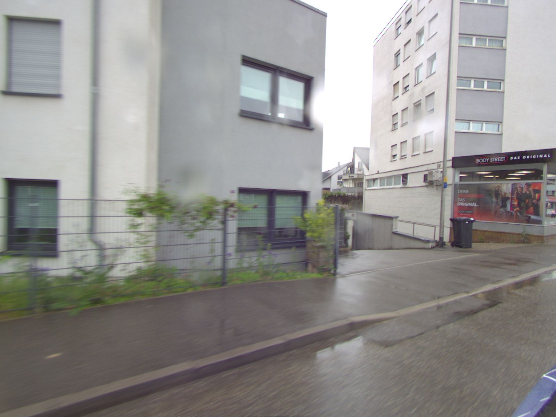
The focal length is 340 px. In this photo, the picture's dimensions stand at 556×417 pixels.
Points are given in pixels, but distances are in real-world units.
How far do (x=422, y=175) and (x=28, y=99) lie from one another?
65.2 feet

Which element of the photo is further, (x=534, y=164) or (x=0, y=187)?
(x=534, y=164)

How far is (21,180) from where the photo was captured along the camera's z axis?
6437 millimetres

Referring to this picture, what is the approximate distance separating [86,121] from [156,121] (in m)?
1.23

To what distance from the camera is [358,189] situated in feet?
171

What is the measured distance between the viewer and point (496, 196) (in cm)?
1595

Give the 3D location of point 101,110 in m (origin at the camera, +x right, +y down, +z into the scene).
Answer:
(-3.28, -1.75, 6.38)

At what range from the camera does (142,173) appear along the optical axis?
650 cm

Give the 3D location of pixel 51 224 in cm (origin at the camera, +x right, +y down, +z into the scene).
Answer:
(-432, 30, 658)

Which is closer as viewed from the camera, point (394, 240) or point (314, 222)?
point (314, 222)

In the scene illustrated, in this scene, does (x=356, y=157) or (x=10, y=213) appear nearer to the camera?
(x=10, y=213)

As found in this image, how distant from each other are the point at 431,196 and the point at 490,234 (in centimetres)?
578

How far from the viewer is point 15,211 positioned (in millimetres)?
6556

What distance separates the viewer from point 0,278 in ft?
20.8

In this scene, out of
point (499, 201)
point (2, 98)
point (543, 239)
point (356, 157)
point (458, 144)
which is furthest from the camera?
point (356, 157)

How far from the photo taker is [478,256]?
9.76 m

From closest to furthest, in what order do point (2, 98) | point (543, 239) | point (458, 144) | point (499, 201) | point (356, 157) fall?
point (2, 98)
point (543, 239)
point (499, 201)
point (458, 144)
point (356, 157)

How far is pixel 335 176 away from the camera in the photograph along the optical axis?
236 ft

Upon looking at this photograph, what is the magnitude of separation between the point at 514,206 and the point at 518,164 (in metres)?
1.94

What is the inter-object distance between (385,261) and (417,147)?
23839mm

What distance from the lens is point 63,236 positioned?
252 inches

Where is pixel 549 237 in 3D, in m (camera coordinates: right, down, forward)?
(11.30, 1.16, 14.41)

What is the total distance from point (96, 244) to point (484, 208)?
16.5 m
